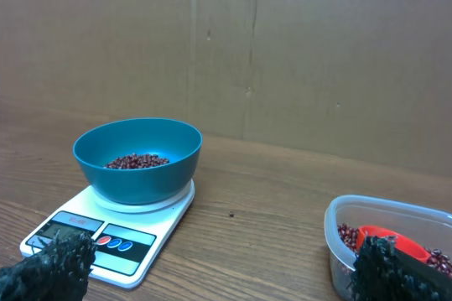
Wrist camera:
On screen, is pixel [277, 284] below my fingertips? yes
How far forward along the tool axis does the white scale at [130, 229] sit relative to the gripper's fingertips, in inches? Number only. 7.4
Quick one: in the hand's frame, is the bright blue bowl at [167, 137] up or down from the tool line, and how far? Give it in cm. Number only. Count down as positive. 9.6
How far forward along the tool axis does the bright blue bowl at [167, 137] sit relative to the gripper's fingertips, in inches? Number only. 13.4
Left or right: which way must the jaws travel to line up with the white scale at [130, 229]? left
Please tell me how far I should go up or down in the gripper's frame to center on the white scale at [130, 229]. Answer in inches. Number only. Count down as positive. 6.0
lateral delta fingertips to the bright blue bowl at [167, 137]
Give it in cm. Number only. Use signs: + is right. -10.1
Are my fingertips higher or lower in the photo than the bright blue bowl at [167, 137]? lower
